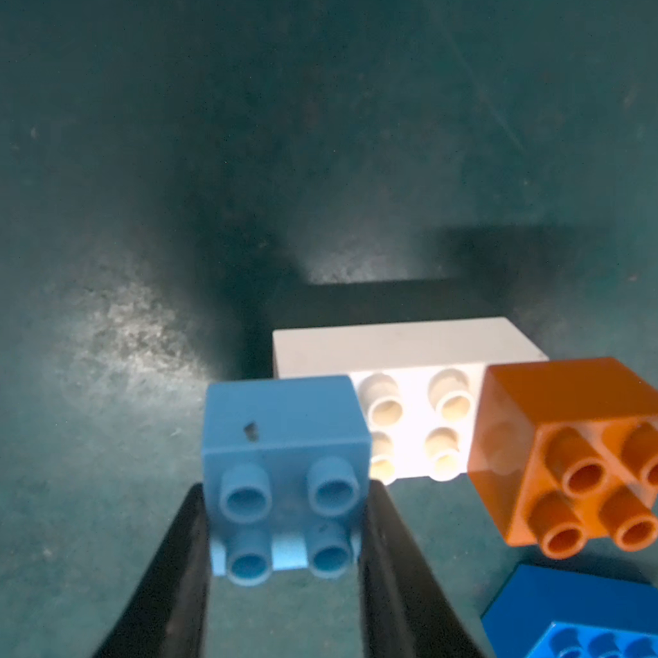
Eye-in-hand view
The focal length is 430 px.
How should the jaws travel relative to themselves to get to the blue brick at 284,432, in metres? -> right by 0.000 meters, up by 0.028 meters, back by 0.004 meters
